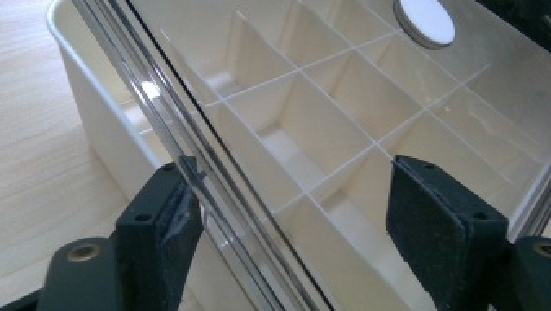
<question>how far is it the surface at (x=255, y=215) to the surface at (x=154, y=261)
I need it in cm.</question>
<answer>Just about 2.6 centimetres.</answer>
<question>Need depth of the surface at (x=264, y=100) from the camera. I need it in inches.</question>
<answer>I'd estimate 8.2 inches.</answer>
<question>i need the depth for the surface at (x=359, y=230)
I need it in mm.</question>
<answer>I'd say 214 millimetres.</answer>
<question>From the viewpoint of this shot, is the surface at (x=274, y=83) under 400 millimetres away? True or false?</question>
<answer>true</answer>
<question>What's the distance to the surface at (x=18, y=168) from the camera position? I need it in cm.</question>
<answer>Looks like 17.5 centimetres.</answer>
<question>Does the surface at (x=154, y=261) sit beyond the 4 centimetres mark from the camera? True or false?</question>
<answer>true</answer>
